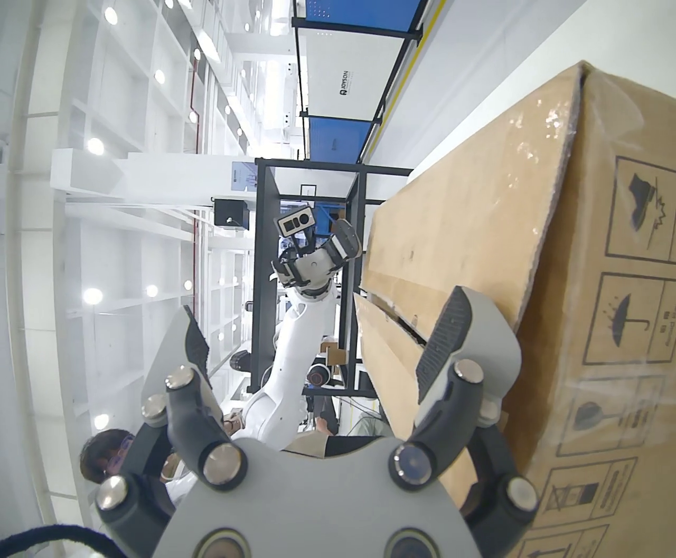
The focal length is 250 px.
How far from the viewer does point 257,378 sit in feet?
2.814

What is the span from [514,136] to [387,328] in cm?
18.6

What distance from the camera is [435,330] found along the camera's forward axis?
0.308 ft

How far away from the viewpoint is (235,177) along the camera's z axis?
3297mm

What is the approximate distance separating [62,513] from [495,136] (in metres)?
4.589

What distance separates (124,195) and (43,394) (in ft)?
7.966

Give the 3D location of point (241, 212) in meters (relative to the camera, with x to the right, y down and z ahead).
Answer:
(-1.195, -0.966, 3.495)

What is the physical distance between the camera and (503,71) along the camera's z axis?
1096 millimetres

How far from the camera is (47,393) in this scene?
8.358 feet

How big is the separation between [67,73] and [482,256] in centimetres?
423.1

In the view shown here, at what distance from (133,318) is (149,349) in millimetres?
599

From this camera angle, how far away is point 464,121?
0.417 meters

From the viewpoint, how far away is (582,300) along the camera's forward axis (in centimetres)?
8.1

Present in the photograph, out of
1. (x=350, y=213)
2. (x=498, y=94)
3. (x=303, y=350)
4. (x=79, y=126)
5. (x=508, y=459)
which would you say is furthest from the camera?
(x=79, y=126)

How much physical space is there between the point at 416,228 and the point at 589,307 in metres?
0.124

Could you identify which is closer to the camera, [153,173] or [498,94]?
[498,94]

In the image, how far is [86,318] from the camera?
3146 millimetres

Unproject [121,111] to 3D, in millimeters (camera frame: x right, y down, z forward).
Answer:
(-2857, -2429, 3309)

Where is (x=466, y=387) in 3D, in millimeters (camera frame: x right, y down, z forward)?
(38, 28, 69)

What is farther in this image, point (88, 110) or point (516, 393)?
point (88, 110)

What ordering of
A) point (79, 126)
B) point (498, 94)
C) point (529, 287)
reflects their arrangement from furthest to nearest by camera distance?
1. point (79, 126)
2. point (498, 94)
3. point (529, 287)

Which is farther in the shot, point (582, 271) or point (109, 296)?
point (109, 296)

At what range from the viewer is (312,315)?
52.5 cm
